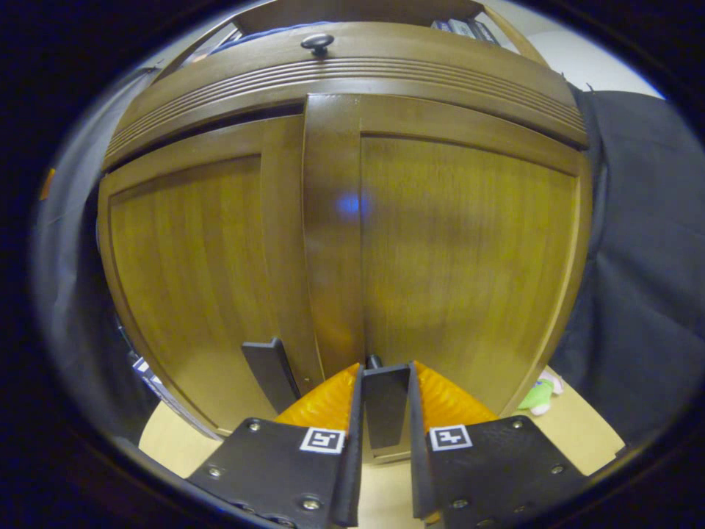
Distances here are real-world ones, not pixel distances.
- How long would a straight line from the spot at pixel (325, 386) to the spot at pixel (471, 409) be? Roughly is fine.
- Approx. 8 cm.
- Would you say the spot at pixel (301, 430) or the spot at pixel (382, 227) is farther from the camera?
- The spot at pixel (382, 227).
- Is the camera more than 20 cm away from the spot at pixel (325, 386)?
- Nope.
- Is the spot at pixel (559, 199) more than 9 cm from where the picture was taken?
- Yep.
- How much larger is the depth of the spot at pixel (448, 145) than that of the spot at pixel (471, 409)? Roughly is fine.
- Approx. 5 cm.
